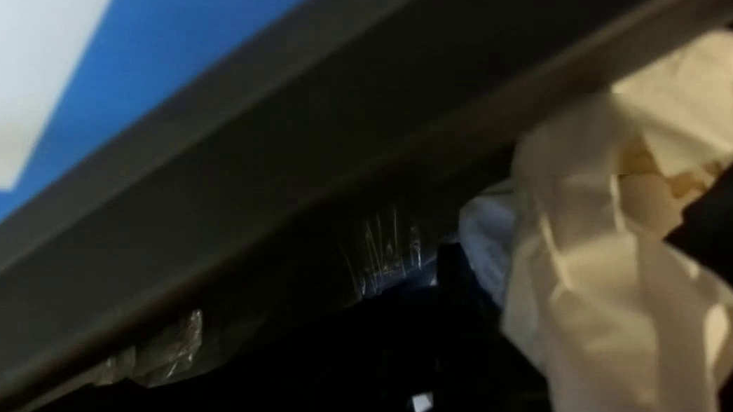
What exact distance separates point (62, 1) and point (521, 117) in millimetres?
71

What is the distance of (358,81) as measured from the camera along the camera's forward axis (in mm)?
61

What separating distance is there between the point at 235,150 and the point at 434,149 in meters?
0.026

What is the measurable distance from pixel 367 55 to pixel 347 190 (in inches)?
0.64

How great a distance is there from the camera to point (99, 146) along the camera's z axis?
7.6 cm

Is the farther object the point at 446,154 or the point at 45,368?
the point at 45,368

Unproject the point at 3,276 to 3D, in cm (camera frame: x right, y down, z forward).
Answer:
(-5.8, 1.1, 8.4)

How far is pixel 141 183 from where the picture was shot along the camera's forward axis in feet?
0.239

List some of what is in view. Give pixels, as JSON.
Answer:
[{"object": "crumpled paper wad", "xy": [614, 294]}]

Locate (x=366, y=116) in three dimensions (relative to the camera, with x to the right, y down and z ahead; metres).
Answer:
(0.000, -0.011, 0.061)

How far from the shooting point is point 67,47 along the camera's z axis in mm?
79

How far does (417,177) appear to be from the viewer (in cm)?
6.5

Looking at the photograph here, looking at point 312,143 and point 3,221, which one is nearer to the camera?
point 312,143

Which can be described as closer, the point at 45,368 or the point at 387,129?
the point at 387,129

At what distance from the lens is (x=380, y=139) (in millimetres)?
61

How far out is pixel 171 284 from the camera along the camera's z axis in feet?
0.239

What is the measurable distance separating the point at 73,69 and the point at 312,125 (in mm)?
42

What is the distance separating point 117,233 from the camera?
0.245 feet
